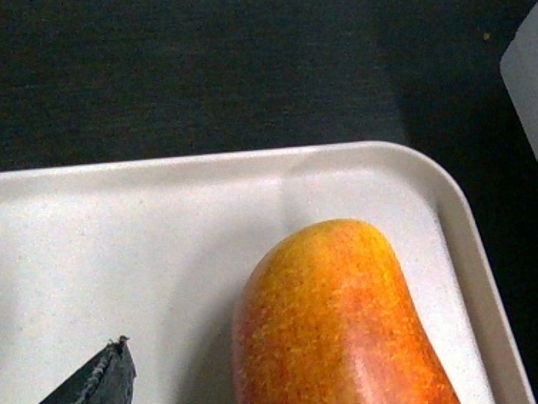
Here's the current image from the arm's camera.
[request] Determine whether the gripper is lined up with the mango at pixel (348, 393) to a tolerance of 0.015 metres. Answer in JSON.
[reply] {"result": false}
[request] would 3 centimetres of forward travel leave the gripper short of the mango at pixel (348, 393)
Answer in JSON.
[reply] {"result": false}
